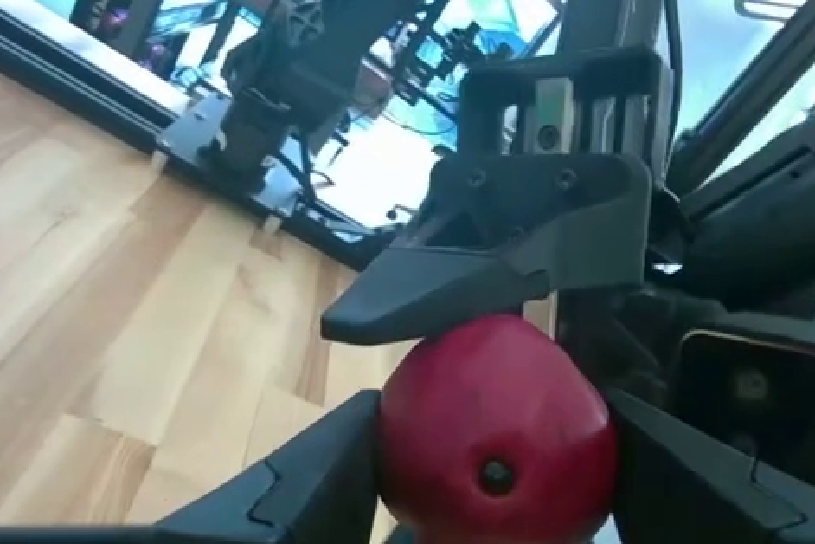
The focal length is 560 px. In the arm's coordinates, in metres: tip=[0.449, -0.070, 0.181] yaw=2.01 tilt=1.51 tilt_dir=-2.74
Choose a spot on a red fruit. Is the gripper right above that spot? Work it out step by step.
Red fruit: at (494, 440)
Spot straight below the gripper: below the picture
Error right in the picture: about -0.007 m
Error up in the picture: about -0.020 m (as if seen from straight overhead; perspective puts the point's pixel above the landing spot)
Picture right, in the arm's axes = (cos(yaw), sin(yaw)) = (cos(2.01), sin(2.01)) = (-0.425, 0.905)
Picture up, in the arm's axes = (-sin(yaw), cos(yaw)) = (-0.905, -0.425)
Move = error right * picture right + error up * picture up = -0.007 * (-0.425, 0.905) + (-0.020) * (-0.905, -0.425) = (0.021, 0.002) m
Goal = tip + move = (0.449, -0.070) + (0.021, 0.002) = (0.470, -0.068) m
Length of the move = sqrt(0.021^2 + 0.002^2) = 0.021 m
Lined up (within 0.02 m)? 0.021 >= 0.02, so no
